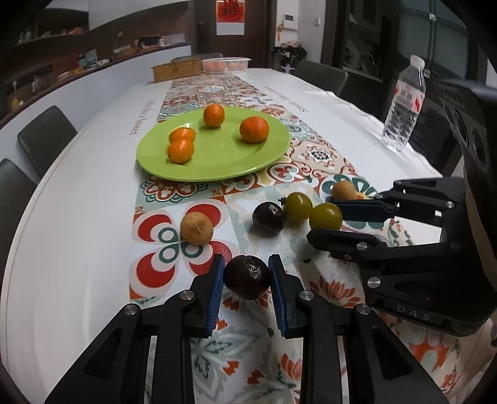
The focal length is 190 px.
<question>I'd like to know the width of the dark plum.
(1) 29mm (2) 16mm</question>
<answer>(1) 29mm</answer>
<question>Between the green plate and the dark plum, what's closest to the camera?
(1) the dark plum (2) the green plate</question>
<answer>(1) the dark plum</answer>
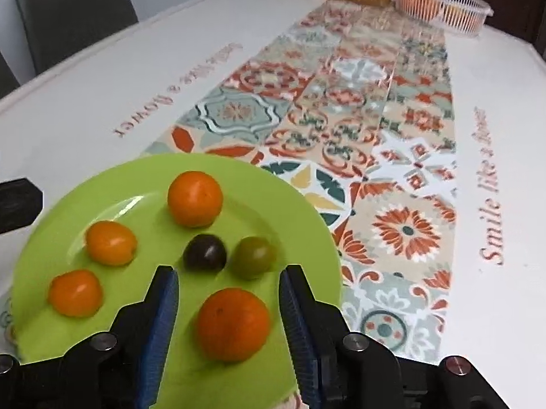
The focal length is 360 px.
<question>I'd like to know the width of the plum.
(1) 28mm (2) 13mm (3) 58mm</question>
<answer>(1) 28mm</answer>
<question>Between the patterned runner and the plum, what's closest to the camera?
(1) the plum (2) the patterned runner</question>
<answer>(1) the plum</answer>
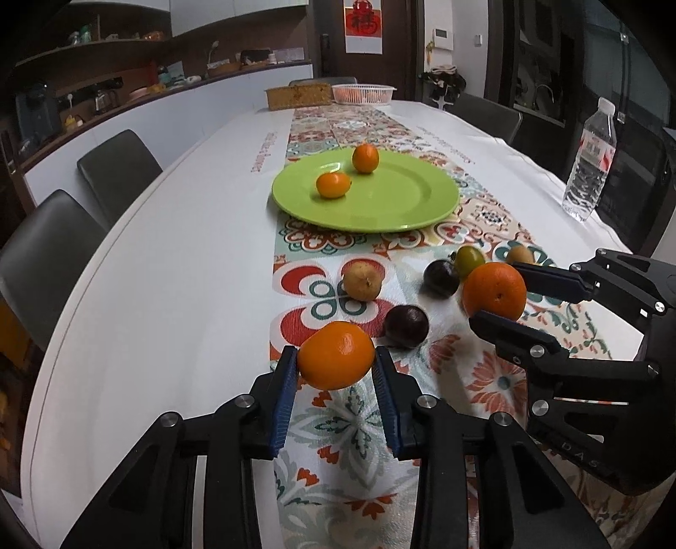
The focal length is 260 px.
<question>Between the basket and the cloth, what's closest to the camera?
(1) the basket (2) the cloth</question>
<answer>(2) the cloth</answer>
